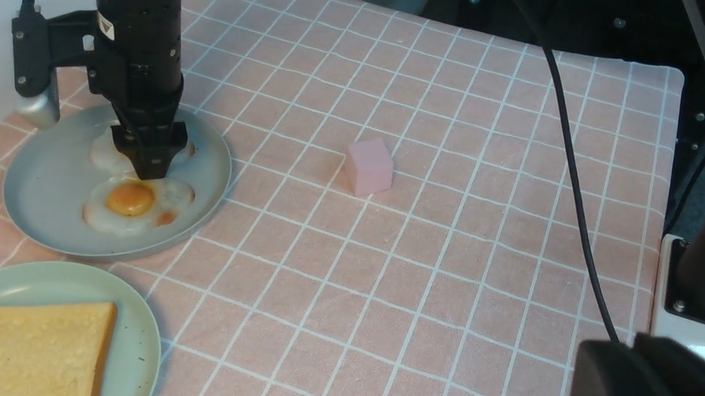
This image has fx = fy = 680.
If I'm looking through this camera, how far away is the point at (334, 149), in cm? Its depth is about 69.3 cm.
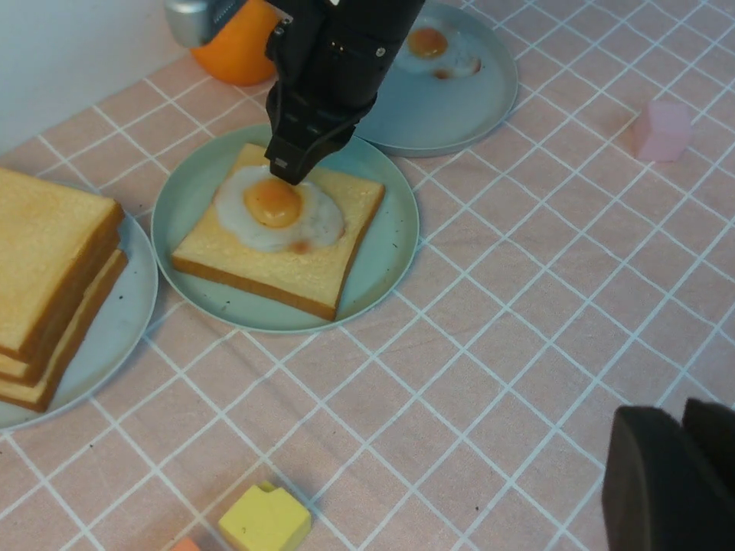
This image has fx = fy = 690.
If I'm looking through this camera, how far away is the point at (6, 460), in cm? Its depth is about 42.4 cm.
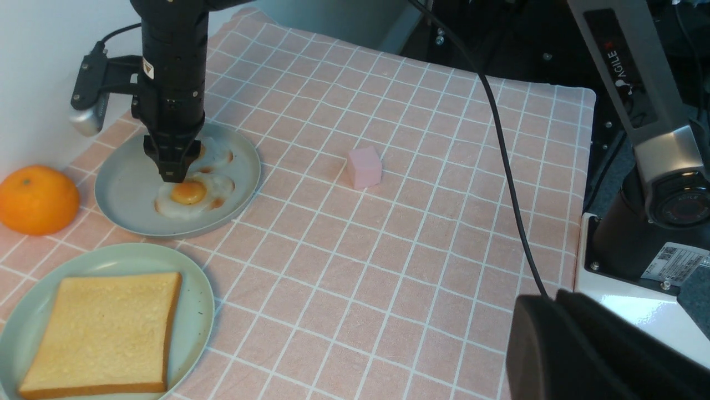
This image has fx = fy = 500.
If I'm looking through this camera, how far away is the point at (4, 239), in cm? Its depth is about 55.9 cm.
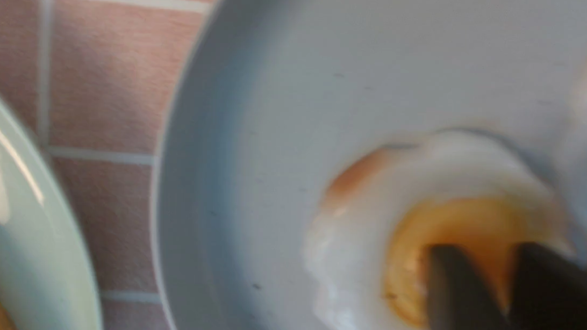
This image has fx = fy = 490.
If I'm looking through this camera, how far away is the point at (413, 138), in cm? Its depth is about 13.0 cm.
